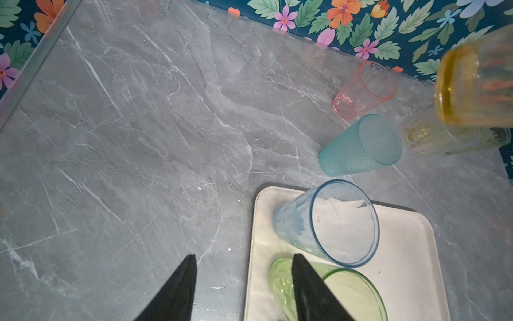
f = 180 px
Lining up the fingers on the beige tray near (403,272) means moving them 303 mm right and 240 mm down.
The approach depth from the fingertips to the beige tray is about 153 mm.
